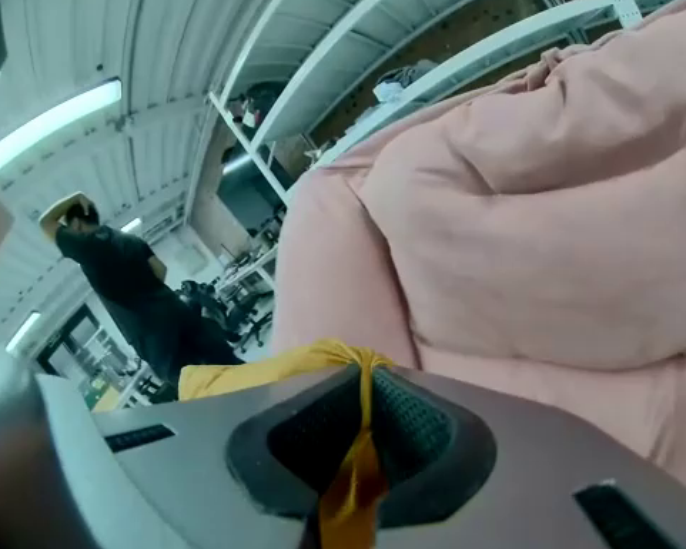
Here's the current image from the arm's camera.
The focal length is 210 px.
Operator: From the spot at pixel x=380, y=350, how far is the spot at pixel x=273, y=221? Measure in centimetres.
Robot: 229.7 cm
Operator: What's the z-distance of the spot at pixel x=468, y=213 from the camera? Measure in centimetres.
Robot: 12.2 cm
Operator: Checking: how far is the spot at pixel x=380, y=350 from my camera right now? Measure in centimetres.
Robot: 21.4 cm
